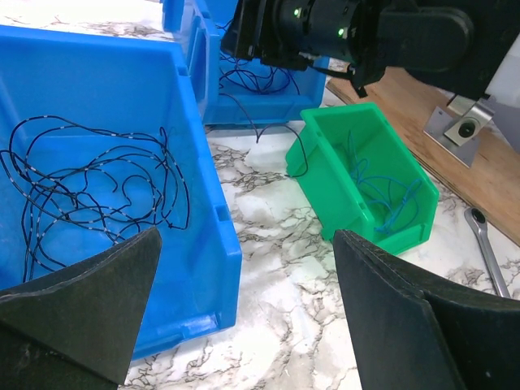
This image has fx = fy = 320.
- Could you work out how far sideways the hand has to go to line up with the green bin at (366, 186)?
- Estimate: 14.8cm to the right.
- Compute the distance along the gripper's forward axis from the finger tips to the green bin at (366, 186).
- Close to 20.8cm.
